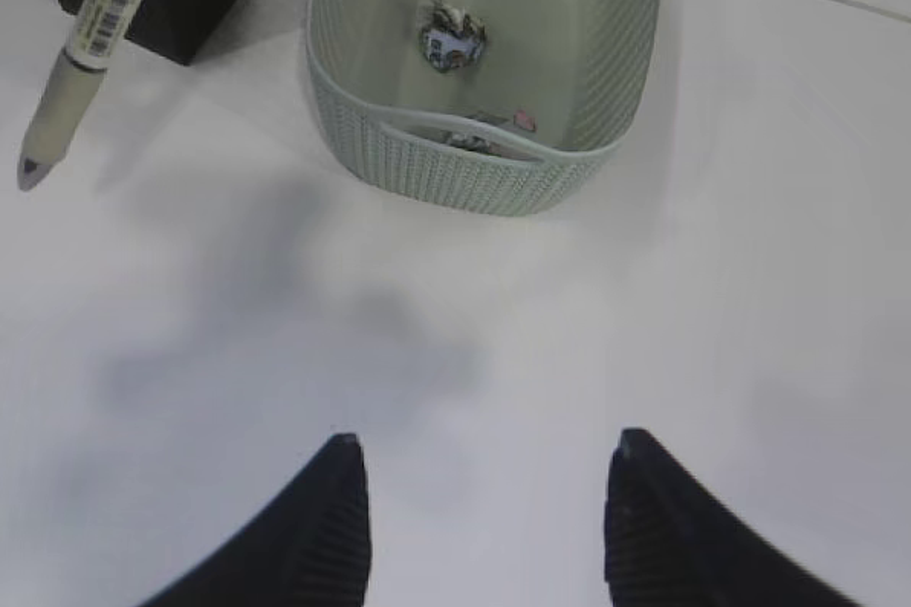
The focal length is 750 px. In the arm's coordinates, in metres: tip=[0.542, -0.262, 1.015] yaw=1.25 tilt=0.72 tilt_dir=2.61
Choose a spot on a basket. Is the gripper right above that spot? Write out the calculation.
Basket: at (566, 60)
Spot straight below the gripper: (384, 486)
Offset right in the image ≈ 0.101 m
Offset up in the image ≈ 0.243 m
Image right, in the arm's axes = (cos(yaw), sin(yaw)) = (cos(1.25), sin(1.25)) = (0.315, 0.949)
Image up, in the arm's axes = (-sin(yaw), cos(yaw)) = (-0.949, 0.315)
Move = offset right * image right + offset up * image up = 0.101 * (0.315, 0.949) + 0.243 * (-0.949, 0.315) = (-0.199, 0.172) m
Goal = tip + move = (0.542, -0.262) + (-0.199, 0.172) = (0.343, -0.090) m
Distance to move = sqrt((-0.199)^2 + 0.172^2) = 0.263 m
Lined up (within 0.02 m)? 0.263 >= 0.02, so no
